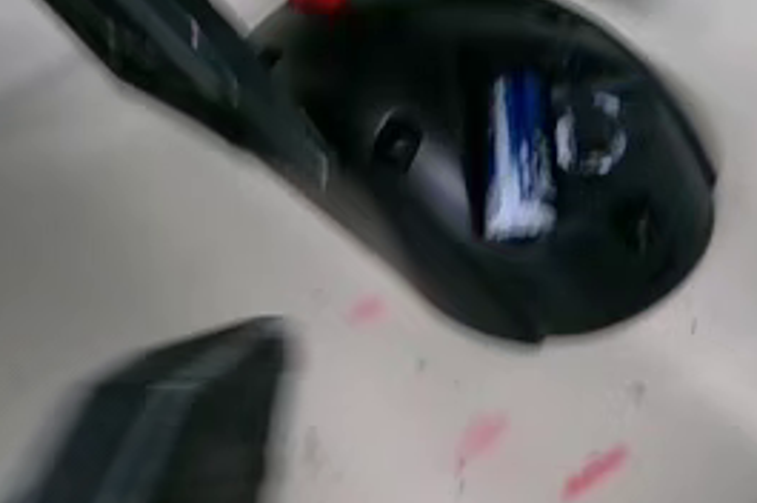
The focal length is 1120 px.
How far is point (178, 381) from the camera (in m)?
0.077
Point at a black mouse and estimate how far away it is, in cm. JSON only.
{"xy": [392, 95], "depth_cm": 20.6}
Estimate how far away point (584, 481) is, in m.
0.189
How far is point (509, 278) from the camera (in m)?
0.197
